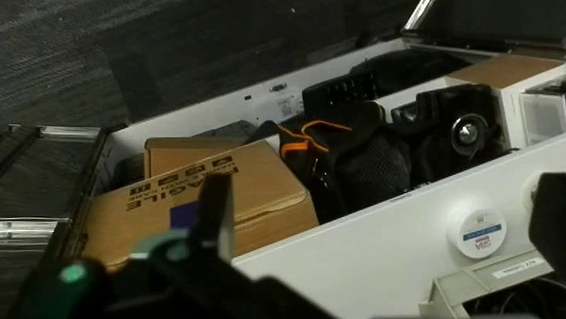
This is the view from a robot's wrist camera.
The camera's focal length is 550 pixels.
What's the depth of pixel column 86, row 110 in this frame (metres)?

Looks like 1.567 m.

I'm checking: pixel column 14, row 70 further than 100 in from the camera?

no

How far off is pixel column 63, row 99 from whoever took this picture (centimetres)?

It's 155.6 cm away.

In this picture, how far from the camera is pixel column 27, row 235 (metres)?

That's 0.787 m.

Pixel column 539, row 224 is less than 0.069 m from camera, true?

no

